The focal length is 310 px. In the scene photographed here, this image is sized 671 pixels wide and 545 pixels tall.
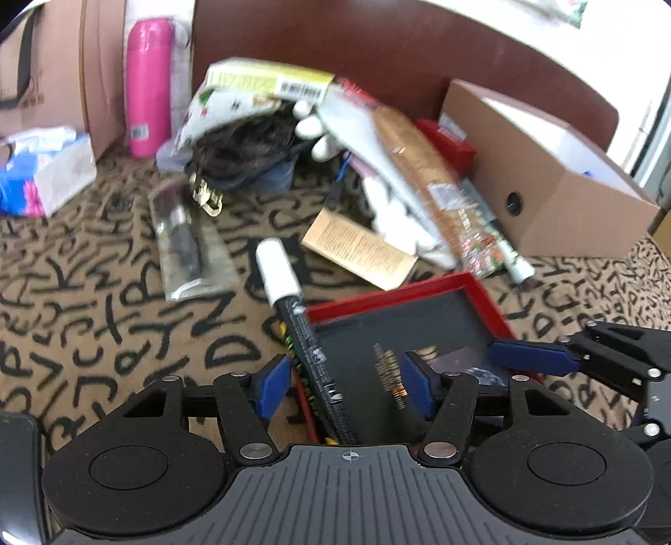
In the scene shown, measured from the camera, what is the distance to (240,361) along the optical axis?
17.7 centimetres

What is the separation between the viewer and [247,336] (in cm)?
18.9

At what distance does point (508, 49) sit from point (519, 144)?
0.259 meters

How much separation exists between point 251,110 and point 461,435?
284 mm

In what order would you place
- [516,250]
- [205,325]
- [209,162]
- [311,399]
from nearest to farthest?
[311,399] → [205,325] → [209,162] → [516,250]

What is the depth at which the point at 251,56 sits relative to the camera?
0.327m

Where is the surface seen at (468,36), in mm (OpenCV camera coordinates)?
(184, -380, 339)

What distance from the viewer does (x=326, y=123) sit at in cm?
27.5

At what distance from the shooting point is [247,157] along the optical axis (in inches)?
9.73

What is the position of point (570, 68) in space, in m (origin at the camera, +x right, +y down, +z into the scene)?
(0.462, -0.448, 0.403)

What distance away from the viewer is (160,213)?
0.755ft

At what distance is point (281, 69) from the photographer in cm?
26.3

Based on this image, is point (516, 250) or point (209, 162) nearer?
point (209, 162)

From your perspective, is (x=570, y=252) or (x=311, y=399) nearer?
(x=311, y=399)

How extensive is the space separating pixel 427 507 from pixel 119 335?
0.207 meters

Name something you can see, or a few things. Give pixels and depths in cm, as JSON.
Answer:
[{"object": "black floor", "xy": [412, 325], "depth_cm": 20.4}, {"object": "white cap", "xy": [279, 271], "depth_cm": 18.4}]

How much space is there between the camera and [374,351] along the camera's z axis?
0.617 ft

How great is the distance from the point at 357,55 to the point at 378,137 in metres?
0.184
